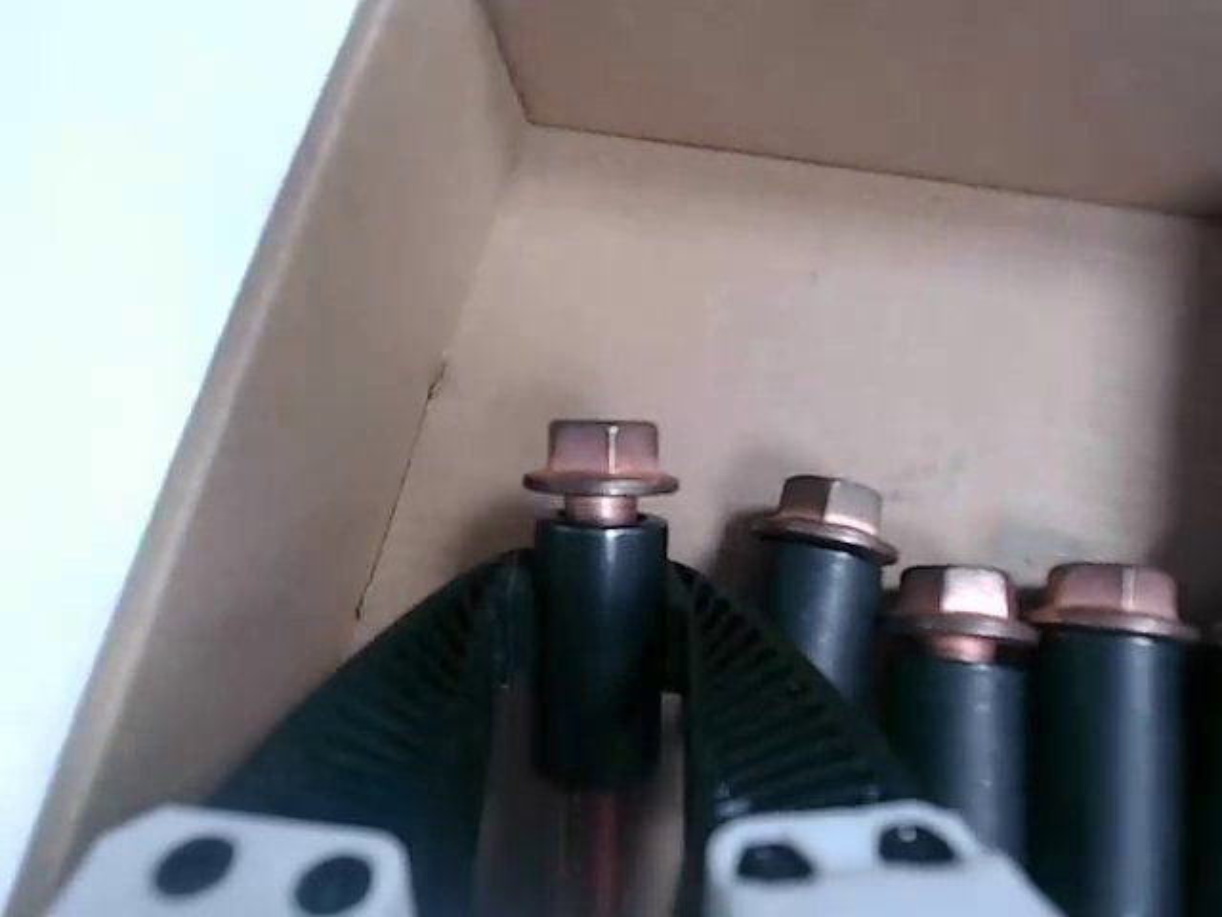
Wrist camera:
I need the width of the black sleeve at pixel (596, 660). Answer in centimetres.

1.9

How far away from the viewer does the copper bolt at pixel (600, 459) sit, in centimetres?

12.4

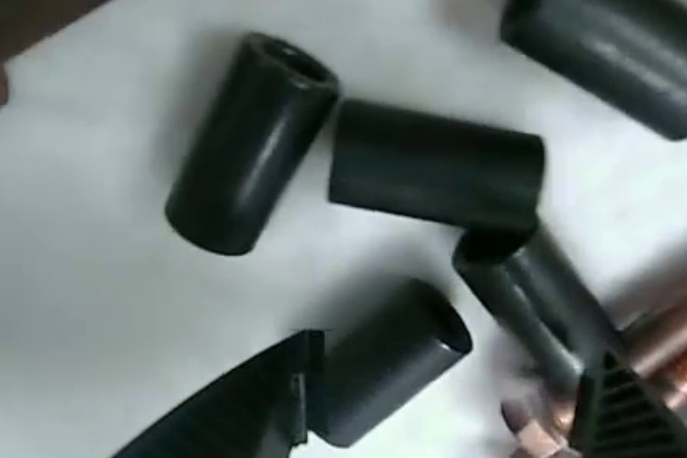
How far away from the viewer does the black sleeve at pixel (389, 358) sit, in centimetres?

13.2

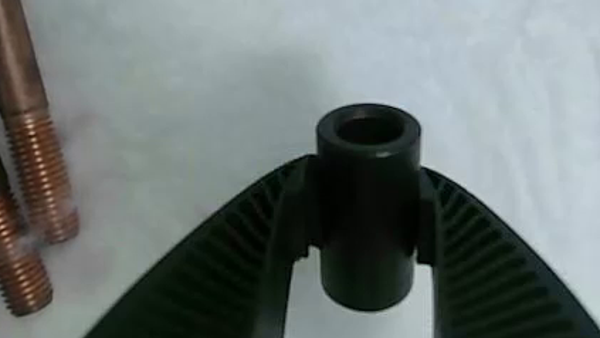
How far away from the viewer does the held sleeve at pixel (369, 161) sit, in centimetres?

11.6

